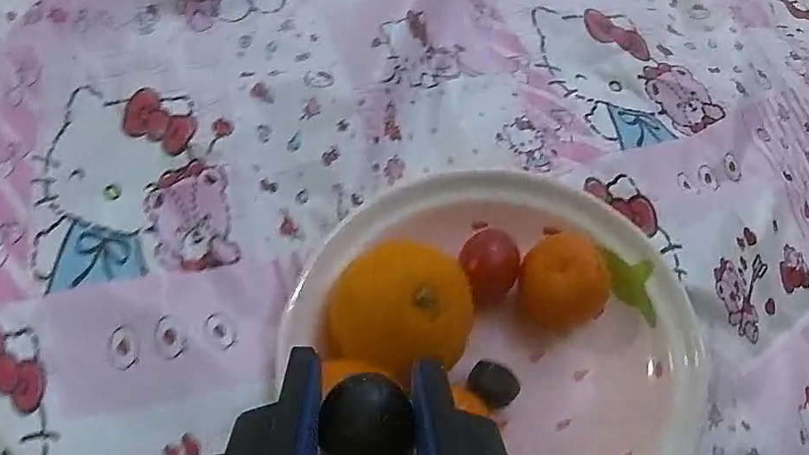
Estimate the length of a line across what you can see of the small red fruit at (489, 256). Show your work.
Actual size ≈ 3.5 cm
Endpoints: (479, 229), (505, 298)
Size in the image = √((505 − 479)² + (298 − 229)²) = 74 px
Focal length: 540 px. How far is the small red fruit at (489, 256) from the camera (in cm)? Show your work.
Distance from the camera = focal length × actual size / size in the image = 540 × 3.5 / 74 = 25.5 cm
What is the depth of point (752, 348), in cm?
24.6
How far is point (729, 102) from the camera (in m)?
0.304
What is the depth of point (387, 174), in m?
0.287
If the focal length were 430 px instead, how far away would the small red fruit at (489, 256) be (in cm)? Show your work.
Distance from the camera = focal length × actual size / size in the image = 430 × 3.5 / 74 = 20.3 cm
